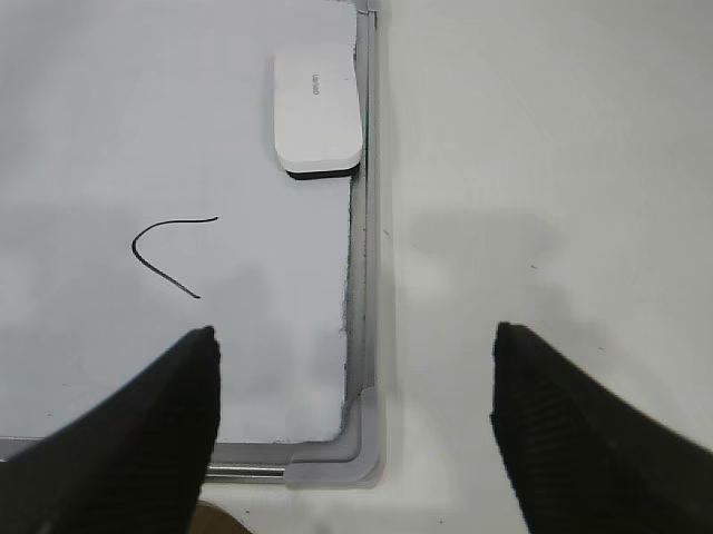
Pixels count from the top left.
### distance camera point (254, 197)
Measure in millimeters. Answer in JSON.
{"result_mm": 379}

### Point (338, 457) is how far from point (227, 472) (millimeters)? Answer in JSON.
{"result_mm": 55}

### What's the distance to point (227, 472) from the camera position (millimeters)? Answer in JSON.
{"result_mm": 274}

### Find the real distance, not the image one, between point (675, 66) and point (615, 190). Measure in millimeters. Answer in JSON.
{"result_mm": 165}

### Point (338, 457) and point (615, 190): which of them is farther from the lens? Answer in JSON.
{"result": "point (615, 190)"}

### What's the camera depth reading for point (675, 66) (millimeters)? Answer in JSON.
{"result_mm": 471}

